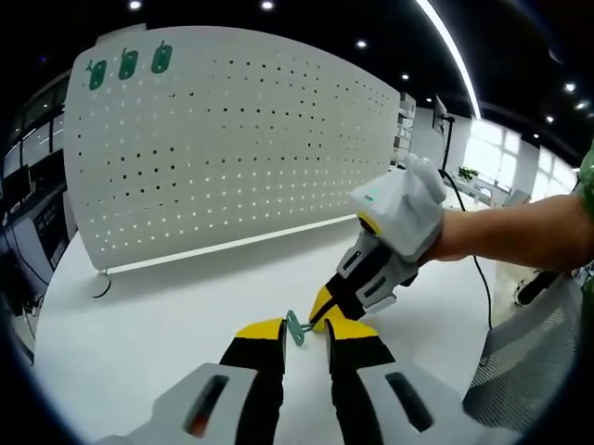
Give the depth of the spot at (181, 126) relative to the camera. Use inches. 8.0 in.
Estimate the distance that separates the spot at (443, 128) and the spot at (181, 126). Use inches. 93.4 in.
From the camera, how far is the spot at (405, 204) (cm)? 12.8 cm.
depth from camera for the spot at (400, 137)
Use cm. 380.8 cm.
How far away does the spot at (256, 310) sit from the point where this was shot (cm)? 22.5 cm.
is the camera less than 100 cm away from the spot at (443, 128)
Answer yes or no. No.
